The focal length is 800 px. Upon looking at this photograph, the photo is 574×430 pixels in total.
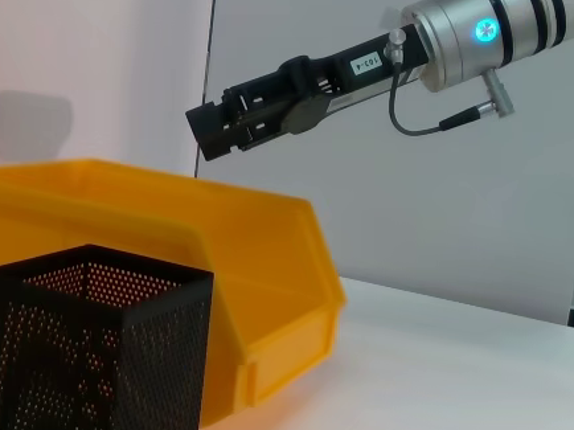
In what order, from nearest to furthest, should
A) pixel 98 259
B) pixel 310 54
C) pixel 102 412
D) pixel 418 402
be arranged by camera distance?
pixel 102 412 → pixel 98 259 → pixel 418 402 → pixel 310 54

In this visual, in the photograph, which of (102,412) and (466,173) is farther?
(466,173)

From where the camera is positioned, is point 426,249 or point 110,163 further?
point 426,249

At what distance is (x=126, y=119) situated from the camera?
73.8 centimetres

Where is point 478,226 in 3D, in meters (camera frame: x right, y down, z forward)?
(0.182, 0.011, 0.773)

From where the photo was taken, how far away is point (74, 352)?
30.8 centimetres

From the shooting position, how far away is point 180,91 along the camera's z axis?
0.808 metres

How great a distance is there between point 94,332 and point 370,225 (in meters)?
0.526

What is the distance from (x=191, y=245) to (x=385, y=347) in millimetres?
271

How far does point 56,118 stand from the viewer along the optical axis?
655 mm

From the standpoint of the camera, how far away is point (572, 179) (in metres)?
0.743

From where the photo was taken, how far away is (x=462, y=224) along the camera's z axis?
30.59 inches

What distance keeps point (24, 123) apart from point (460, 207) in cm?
40.4

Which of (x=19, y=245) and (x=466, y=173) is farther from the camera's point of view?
(x=466, y=173)

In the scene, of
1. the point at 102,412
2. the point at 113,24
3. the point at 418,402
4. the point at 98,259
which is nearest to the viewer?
the point at 102,412

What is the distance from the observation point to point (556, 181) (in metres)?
0.747

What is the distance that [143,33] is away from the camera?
73.8 centimetres

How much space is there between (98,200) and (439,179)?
35.0 centimetres

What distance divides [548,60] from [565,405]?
1.071 ft

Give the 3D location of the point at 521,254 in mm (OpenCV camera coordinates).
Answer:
(221, 37, 766)

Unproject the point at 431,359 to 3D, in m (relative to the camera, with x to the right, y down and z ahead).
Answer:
(0.109, 0.109, 0.611)

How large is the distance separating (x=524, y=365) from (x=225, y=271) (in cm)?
25.1

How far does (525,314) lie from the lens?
773mm
